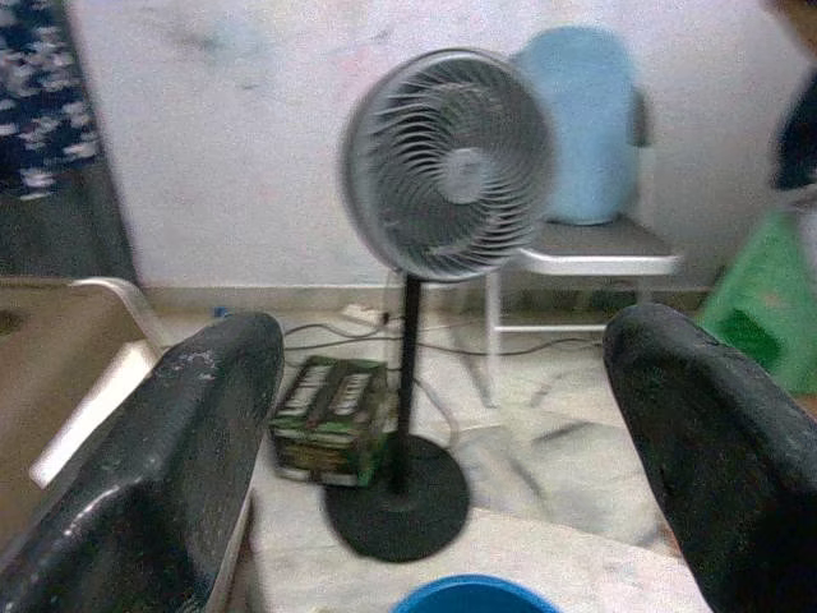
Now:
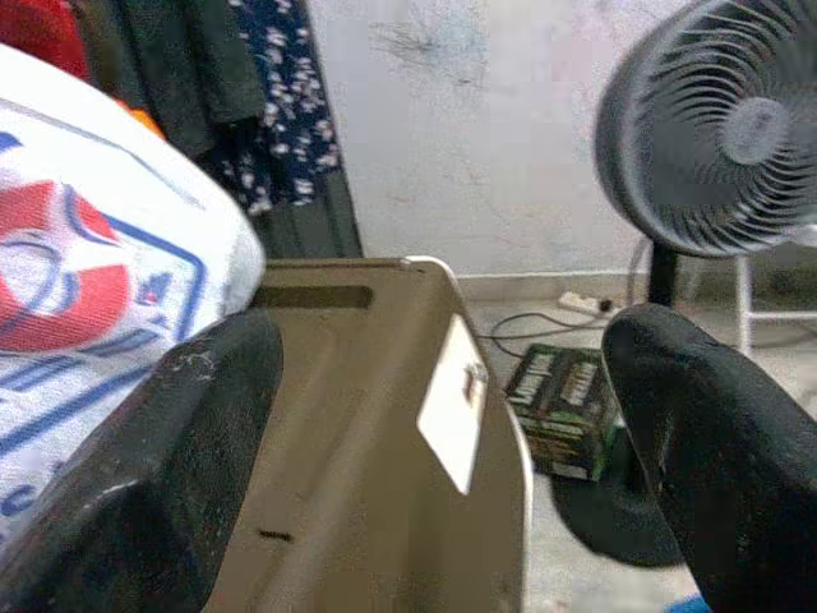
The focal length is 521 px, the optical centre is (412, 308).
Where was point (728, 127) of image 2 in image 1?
[441, 171]
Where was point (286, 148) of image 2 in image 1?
[10, 131]
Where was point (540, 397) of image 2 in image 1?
[312, 409]
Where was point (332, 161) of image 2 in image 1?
[85, 152]
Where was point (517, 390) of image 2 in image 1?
[288, 402]
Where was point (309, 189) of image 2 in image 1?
[45, 182]
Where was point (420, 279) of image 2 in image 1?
[79, 304]
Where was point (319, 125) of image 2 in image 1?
[67, 110]
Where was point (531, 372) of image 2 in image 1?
[303, 384]
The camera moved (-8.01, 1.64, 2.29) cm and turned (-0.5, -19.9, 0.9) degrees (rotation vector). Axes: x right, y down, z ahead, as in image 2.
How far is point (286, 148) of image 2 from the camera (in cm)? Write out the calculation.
In image 1: (10, 131)
Lens distortion: small
Corrected for the turn = (10, 131) rotated by (0.5, 19.9, -0.9) degrees = (242, 160)
Parallax in x = 242 - 286 = -44 px
Pixels from centre = 242 - 412 = -170 px
Depth = (focal length * move right - pixels from centre * move ahead) / parallax = (521 * (-8.01) - (-170) * 2.29) / (-44) = (-4173.21 - (-389.3)) / (-44) = -3783.91 / (-44) = 86.0 cm
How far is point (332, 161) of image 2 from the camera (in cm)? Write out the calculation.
In image 1: (85, 152)
Lens distortion: small
Corrected for the turn = (85, 152) rotated by (0.5, 19.9, -0.9) degrees = (297, 171)
Parallax in x = 297 - 332 = -35 px
Pixels from centre = 297 - 412 = -115 px
Depth = (focal length * move right - pixels from centre * move ahead) / parallax = (521 * (-8.01) - (-115) * 2.29) / (-35) = (-4173.21 - (-263.35)) / (-35) = -3909.86 / (-35) = 111.7 cm
